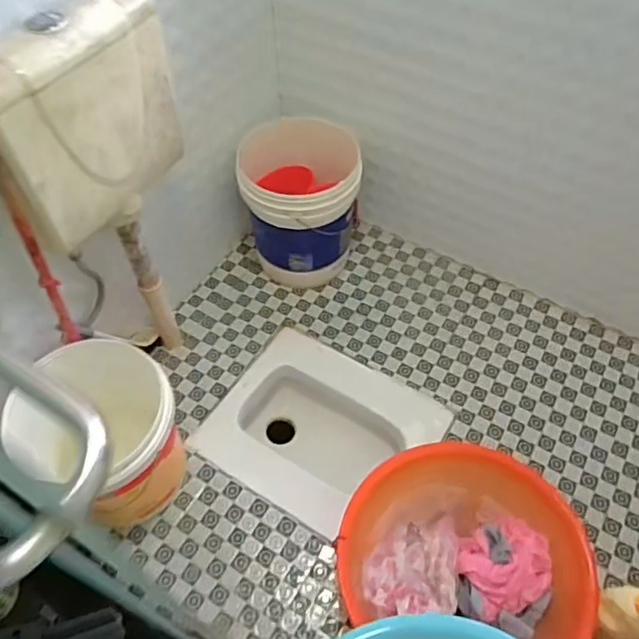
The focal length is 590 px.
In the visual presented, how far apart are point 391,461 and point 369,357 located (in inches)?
14.20

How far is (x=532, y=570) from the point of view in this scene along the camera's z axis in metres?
1.184

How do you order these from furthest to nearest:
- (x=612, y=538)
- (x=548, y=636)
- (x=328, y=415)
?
(x=328, y=415) > (x=612, y=538) > (x=548, y=636)

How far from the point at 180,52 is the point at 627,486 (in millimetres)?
1408

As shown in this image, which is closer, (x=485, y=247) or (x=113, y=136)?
(x=113, y=136)

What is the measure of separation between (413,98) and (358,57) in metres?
0.173

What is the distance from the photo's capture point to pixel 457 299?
1.713 meters

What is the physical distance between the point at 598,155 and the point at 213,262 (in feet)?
3.436

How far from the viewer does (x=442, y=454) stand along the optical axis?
4.331 ft

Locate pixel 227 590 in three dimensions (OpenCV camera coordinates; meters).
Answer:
(-0.195, 0.572, 1.247)

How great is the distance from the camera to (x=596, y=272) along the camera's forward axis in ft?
5.216

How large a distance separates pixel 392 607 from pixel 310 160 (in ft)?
3.783

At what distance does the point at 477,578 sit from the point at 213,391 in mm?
763

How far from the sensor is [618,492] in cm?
136.6

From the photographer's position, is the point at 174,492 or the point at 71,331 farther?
the point at 174,492

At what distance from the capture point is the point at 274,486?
4.547 ft

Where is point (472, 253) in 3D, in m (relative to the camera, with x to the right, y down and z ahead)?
(0.459, -0.198, 1.778)

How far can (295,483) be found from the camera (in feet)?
4.527

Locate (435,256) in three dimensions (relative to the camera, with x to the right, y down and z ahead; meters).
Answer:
(0.356, -0.194, 1.812)

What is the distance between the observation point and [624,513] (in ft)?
4.376

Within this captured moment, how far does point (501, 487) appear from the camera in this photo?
1.318m

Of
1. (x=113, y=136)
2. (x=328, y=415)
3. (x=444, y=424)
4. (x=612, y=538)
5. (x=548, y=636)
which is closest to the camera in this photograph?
(x=113, y=136)

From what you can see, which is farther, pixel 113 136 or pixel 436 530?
pixel 436 530
